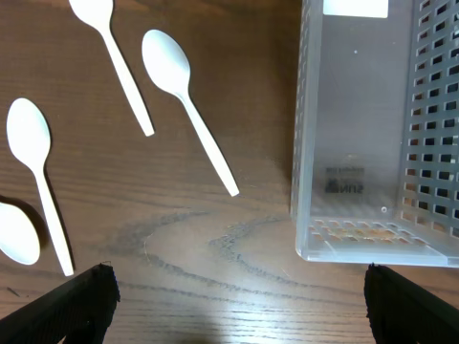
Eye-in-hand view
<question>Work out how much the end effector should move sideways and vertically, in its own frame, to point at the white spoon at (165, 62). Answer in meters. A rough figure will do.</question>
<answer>0.06 meters to the left; 0.04 meters up</answer>
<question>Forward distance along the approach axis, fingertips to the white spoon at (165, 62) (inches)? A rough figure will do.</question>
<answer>9 inches</answer>
